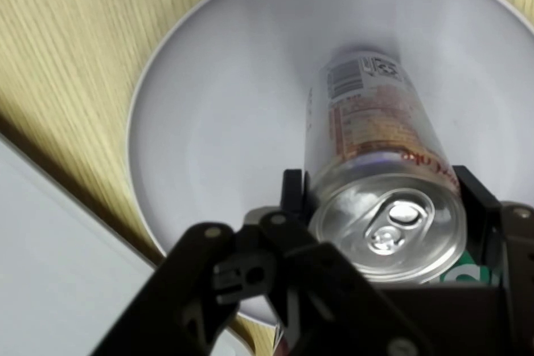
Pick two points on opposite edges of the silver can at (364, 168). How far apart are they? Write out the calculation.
Physical span ~ 4.9 cm
Opposite edges: (305, 173), (448, 162)
Span in the image = sqrt((448 - 305)**2 + (173 - 162)**2) = 143 px
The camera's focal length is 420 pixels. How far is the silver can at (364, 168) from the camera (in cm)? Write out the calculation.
Distance from the camera = focal length * physical span / span in the image = 420 * 4.9 / 143 = 14.4 cm
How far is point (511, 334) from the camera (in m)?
0.07
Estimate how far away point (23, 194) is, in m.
0.29
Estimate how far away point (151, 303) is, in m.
0.09
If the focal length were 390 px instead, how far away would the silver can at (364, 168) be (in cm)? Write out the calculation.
Distance from the camera = focal length * physical span / span in the image = 390 * 4.9 / 143 = 13.4 cm
